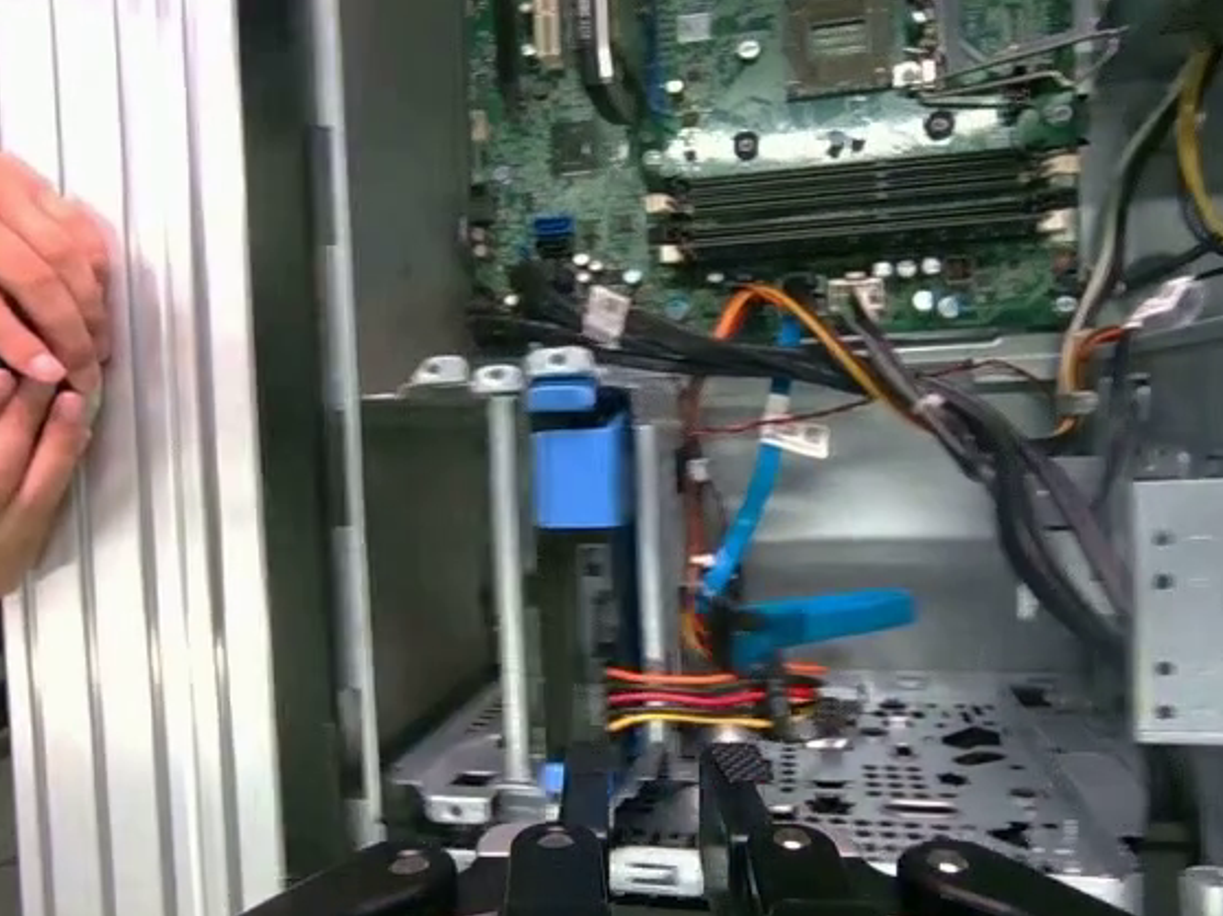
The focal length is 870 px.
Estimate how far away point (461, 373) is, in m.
0.239
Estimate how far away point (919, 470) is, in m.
0.365
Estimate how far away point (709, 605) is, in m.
0.292
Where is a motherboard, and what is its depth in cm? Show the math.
Position in the image: (829, 104)
Opposite edges: (470, 123), (1081, 123)
Size in the image = 1081 - 470 = 611 px
Physical size ≈ 24.8 cm
Depth = focal length * physical size / size in the image = 870 * 24.8 / 611 = 35.3 cm
